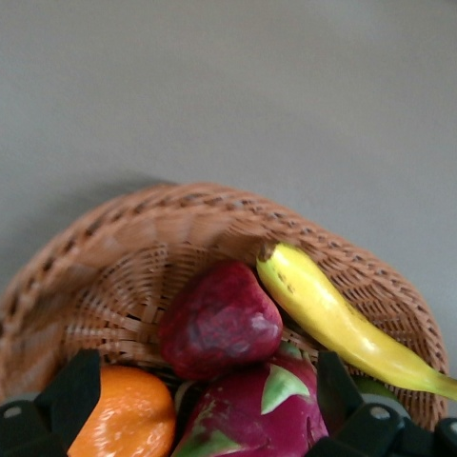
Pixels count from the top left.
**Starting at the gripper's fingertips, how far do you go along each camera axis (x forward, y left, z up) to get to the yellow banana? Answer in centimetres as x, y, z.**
9.3, -8.8, -0.2

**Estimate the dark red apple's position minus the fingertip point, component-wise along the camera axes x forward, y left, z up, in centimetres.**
5.4, -0.3, 1.1

